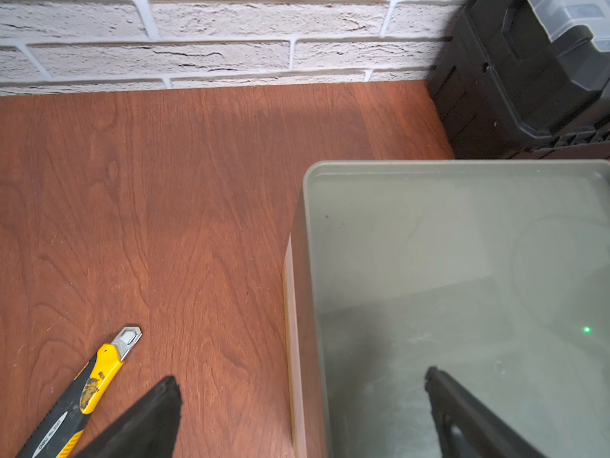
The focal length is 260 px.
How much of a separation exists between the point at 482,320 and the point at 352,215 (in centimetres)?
7.9

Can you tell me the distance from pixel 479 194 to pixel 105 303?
1.226ft

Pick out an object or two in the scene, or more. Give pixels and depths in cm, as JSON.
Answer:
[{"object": "yellow-black utility knife", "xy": [81, 392], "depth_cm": 25.0}, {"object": "bare table", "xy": [145, 199], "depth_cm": 34.0}]

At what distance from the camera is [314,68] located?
422 mm

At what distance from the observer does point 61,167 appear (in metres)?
0.340

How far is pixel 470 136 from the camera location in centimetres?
38.4

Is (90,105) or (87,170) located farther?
(90,105)

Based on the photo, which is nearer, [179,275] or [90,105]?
[179,275]

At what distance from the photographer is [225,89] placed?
413mm

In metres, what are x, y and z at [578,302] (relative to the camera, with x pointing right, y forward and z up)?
(0.144, 0.133, -0.036)

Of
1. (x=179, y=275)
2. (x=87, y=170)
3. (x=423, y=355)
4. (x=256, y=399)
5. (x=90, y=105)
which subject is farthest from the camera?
(x=90, y=105)

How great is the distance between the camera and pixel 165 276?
312 mm

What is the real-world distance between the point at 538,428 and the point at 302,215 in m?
0.138

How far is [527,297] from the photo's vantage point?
0.130 meters

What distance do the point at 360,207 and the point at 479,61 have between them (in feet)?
1.162

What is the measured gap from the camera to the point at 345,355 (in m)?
0.111

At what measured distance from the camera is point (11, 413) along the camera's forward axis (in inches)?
9.94

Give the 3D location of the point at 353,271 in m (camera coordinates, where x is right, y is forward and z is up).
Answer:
(0.024, 0.123, -0.019)
